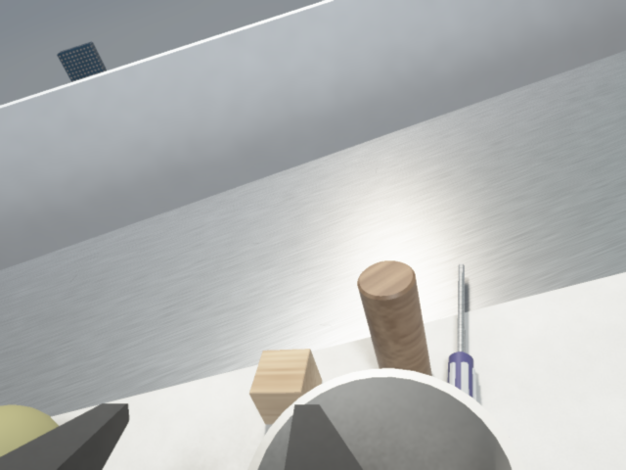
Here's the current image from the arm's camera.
Measured from the camera, pixel (246, 199) is 50.0 centimeters away.
Of pixel (276, 116) and the screwdriver at (461, 360), the more distant from the viewpoint is pixel (276, 116).
Going straight from the cylinder at (394, 316) to the screwdriver at (461, 360) covers 5.8 centimeters.
The cylinder at (394, 316) is at a depth of 21.3 centimeters.
